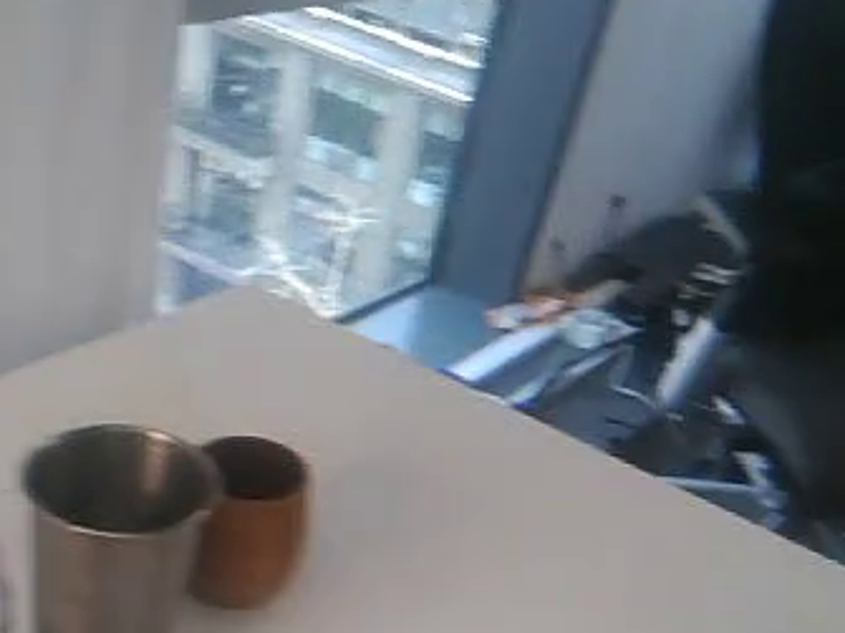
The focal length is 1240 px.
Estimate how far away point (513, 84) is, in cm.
279.3
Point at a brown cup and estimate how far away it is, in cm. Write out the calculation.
Position in the image: (256, 530)
Opposite edges: (245, 610), (258, 439)
Apparent span = √((258 - 245)² + (610 - 439)²) = 171 px
Real span ≈ 9.6 cm
Depth = focal length × real span / apparent span = 1240 × 9.6 / 171 = 69.6 cm
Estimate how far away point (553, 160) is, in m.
2.815
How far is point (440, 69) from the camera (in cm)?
283.6
